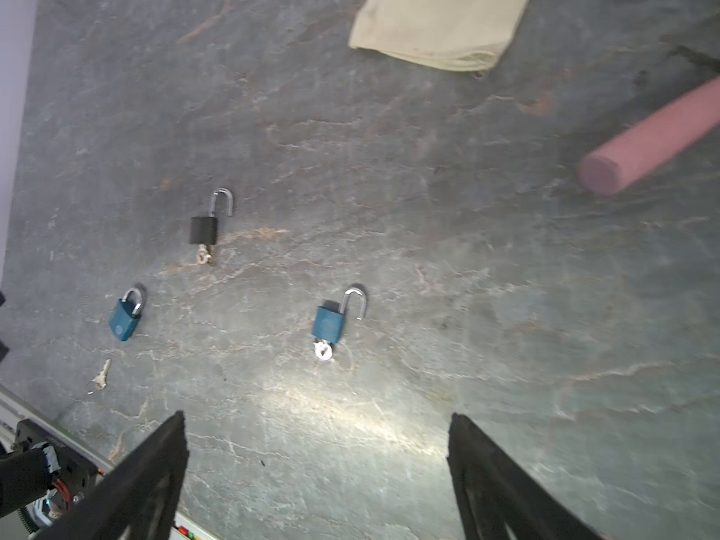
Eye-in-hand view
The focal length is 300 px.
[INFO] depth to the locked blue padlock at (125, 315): 0.375m
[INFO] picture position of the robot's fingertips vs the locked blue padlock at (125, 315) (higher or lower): lower
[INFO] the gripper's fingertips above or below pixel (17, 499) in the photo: above
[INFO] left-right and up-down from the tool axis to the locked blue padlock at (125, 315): left 0.233m / down 0.139m
